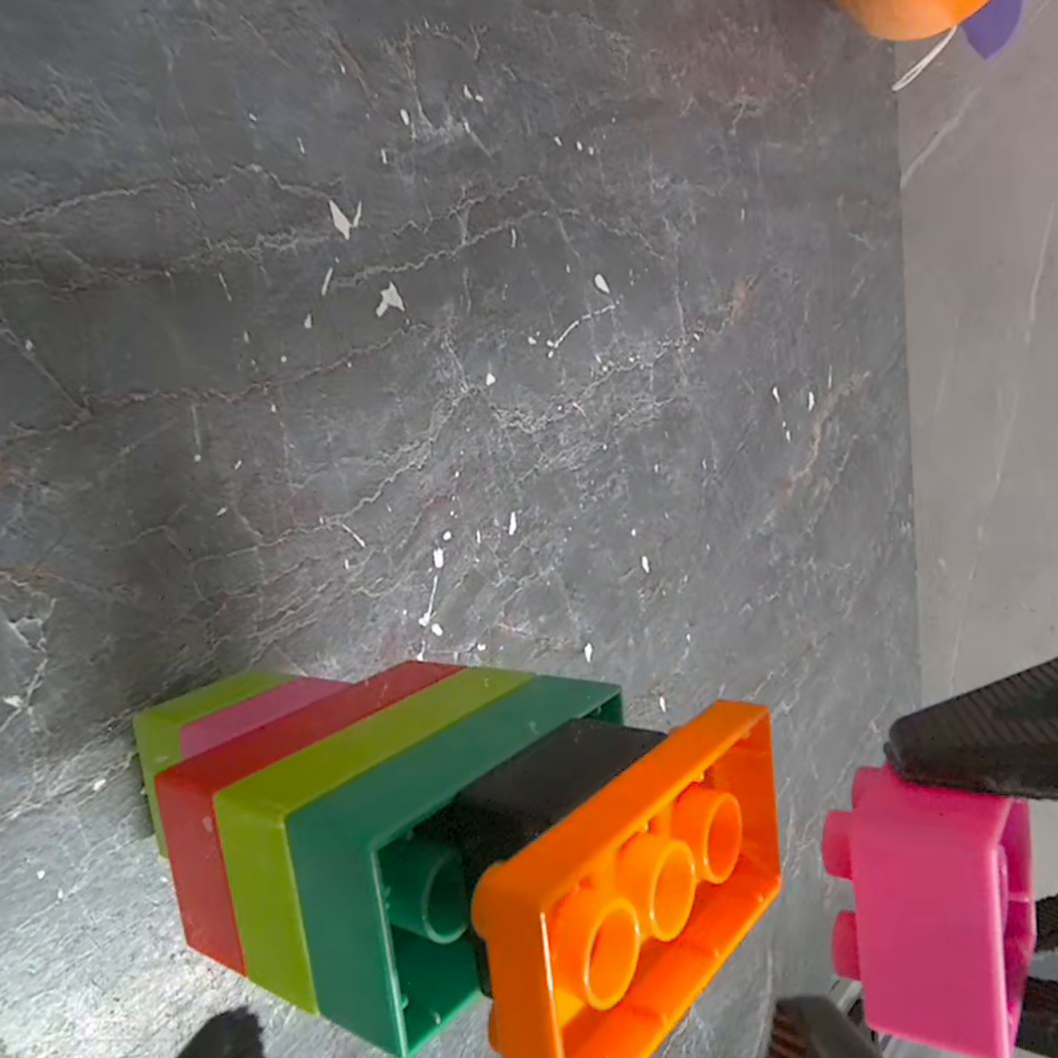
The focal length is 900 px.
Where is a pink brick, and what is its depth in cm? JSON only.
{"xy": [937, 914], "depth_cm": 12.3}
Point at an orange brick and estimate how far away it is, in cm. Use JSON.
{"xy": [644, 920], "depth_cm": 11.8}
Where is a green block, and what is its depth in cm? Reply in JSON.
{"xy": [351, 848], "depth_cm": 12.0}
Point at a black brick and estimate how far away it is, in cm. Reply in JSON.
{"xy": [546, 785], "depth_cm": 12.9}
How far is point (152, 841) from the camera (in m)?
0.202
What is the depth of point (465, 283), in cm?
28.4
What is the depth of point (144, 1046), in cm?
20.1
